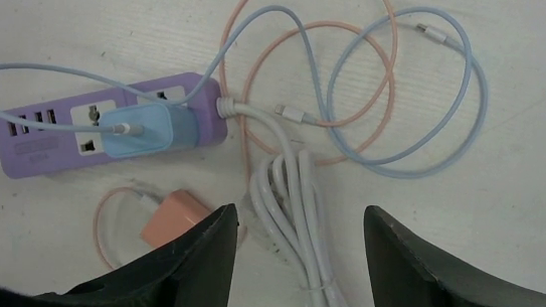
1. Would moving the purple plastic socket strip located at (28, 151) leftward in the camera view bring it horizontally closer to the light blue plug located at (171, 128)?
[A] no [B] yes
[A]
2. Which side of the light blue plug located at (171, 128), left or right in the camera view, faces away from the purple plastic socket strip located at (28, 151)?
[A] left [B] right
[B]
